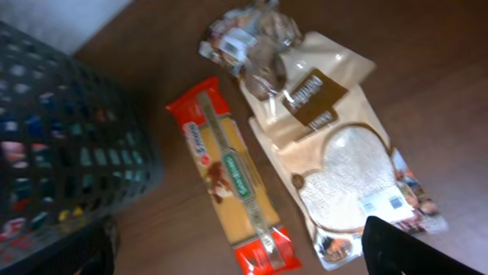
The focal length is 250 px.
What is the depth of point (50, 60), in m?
0.309
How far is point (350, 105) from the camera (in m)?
0.334
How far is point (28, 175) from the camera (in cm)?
22.2
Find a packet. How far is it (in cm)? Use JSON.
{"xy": [258, 237], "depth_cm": 34.7}
